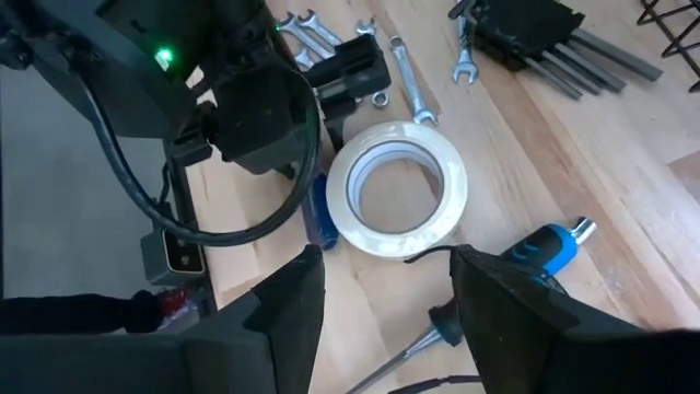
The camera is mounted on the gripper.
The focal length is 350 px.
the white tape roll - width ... 11.4 cm.
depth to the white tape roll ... 30.2 cm.
